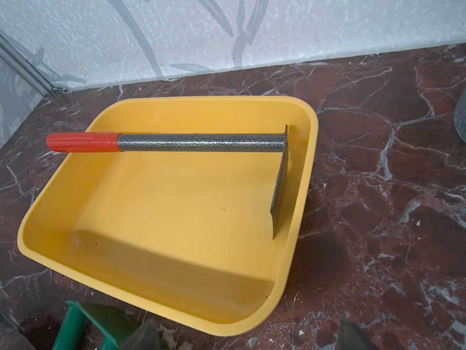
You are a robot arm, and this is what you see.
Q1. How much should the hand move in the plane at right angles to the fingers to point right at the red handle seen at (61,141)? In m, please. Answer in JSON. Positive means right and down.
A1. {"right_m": -0.262, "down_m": -0.003}

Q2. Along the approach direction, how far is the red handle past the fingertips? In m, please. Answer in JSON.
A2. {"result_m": 0.262}

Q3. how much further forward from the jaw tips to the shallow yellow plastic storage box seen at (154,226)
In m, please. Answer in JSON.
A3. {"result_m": 0.218}

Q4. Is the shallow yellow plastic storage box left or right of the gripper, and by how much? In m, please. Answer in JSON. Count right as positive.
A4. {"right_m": -0.132}

